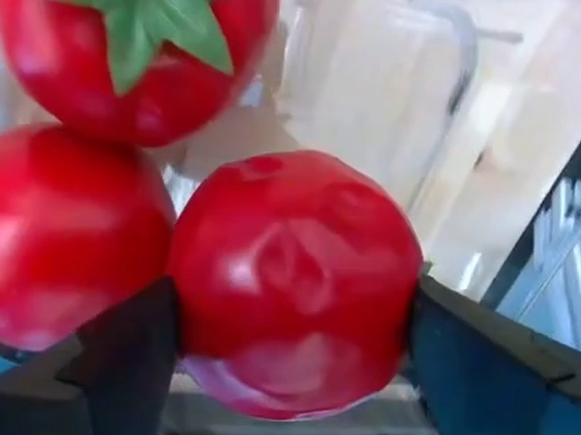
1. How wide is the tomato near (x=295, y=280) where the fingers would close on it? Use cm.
Best guess: 5.3 cm.
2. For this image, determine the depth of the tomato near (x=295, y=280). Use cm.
The camera is 8.5 cm from the tomato near (x=295, y=280).
